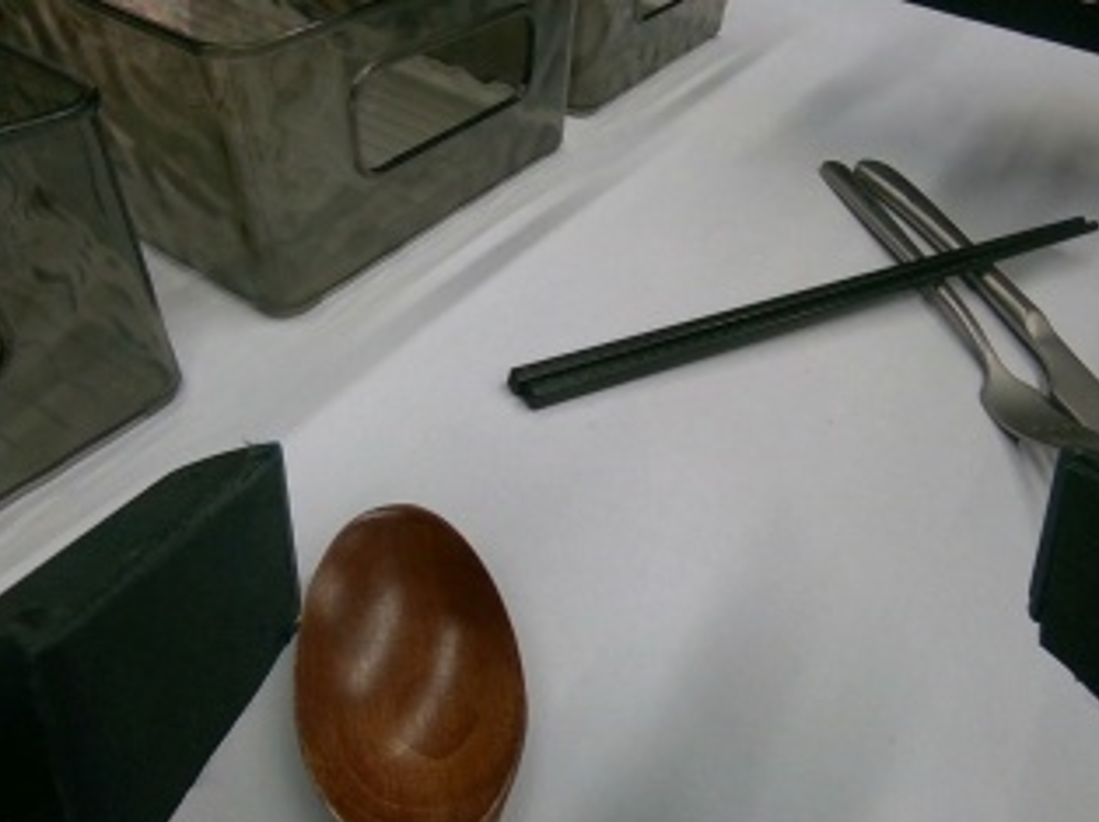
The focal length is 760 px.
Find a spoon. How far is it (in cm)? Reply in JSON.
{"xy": [411, 701], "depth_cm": 14.2}
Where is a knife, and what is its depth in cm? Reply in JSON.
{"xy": [1083, 393], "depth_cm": 23.5}
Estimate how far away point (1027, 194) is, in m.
0.331
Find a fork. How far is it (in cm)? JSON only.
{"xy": [1030, 417], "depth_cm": 22.8}
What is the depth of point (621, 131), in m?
0.325
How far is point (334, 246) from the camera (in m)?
0.222
